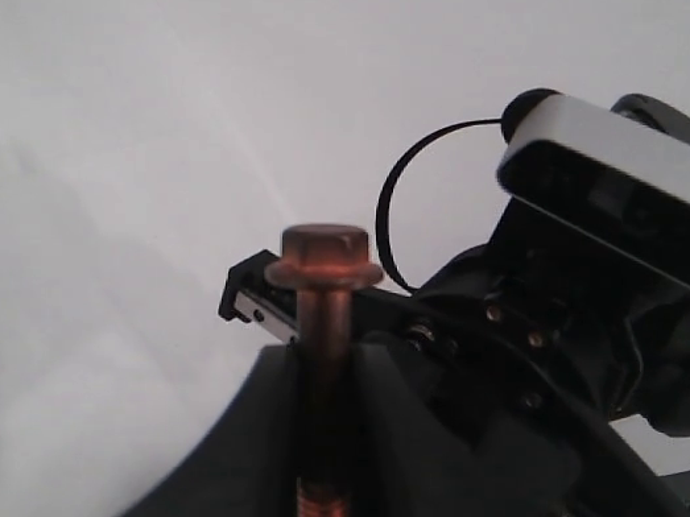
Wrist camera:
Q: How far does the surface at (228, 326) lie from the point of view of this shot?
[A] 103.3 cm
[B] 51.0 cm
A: [B] 51.0 cm
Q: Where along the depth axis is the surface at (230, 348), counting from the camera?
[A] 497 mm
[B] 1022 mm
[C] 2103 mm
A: [A] 497 mm
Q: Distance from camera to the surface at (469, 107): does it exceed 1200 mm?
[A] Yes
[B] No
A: [B] No
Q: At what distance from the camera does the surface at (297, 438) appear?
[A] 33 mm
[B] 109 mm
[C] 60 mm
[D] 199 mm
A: [B] 109 mm
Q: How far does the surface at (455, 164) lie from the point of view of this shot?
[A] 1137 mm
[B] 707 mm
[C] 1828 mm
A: [B] 707 mm
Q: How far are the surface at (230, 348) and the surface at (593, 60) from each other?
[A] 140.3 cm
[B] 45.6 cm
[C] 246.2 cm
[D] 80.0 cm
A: [B] 45.6 cm
